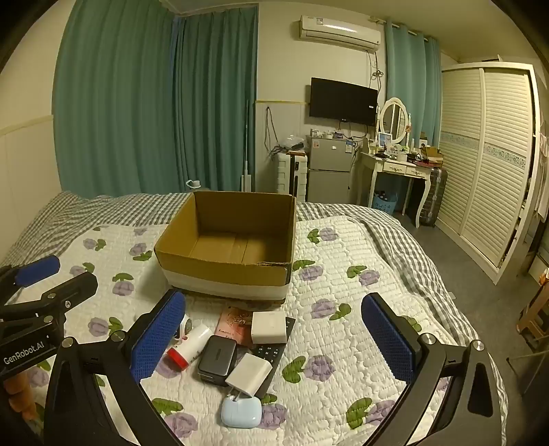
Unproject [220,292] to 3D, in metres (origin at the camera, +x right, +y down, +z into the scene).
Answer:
(-0.087, 0.100, 0.326)

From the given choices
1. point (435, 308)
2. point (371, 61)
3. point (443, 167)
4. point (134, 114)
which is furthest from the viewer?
point (443, 167)

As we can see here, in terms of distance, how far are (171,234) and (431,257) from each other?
202.7cm

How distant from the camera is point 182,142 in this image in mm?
2087

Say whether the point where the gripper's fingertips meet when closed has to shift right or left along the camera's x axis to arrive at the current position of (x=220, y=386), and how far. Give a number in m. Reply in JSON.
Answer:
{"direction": "left", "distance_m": 0.075}

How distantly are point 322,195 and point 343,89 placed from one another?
1.169 metres

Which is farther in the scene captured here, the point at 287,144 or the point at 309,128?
the point at 309,128

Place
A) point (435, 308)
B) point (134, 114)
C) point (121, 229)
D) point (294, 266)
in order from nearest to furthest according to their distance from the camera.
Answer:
point (435, 308) → point (294, 266) → point (121, 229) → point (134, 114)

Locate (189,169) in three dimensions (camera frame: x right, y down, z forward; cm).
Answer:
(-99.6, -71.9, 226.0)

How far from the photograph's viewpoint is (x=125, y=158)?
123.2 centimetres

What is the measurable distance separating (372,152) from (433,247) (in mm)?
1150

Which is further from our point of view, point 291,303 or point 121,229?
point 121,229

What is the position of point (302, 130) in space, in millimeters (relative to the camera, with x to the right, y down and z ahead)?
(288, -1046, 2031)

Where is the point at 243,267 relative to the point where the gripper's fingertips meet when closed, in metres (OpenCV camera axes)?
(-0.045, 0.014, 0.159)

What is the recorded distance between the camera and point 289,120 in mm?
1993

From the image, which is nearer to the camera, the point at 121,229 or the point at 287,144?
the point at 121,229

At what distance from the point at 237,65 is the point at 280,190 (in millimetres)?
1487

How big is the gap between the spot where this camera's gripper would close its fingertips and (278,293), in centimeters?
20.5

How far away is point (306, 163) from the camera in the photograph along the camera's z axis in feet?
6.097

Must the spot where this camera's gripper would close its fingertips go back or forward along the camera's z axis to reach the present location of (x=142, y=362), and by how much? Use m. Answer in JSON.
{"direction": "back", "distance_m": 0.071}

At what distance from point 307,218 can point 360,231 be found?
15.3 centimetres

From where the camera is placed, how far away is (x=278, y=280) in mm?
303

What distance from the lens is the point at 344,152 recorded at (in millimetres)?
1794

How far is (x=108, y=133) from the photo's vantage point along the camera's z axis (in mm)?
994

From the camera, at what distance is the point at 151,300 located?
12.95 inches

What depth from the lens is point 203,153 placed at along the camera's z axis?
2.198 m

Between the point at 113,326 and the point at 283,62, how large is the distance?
243.1 cm
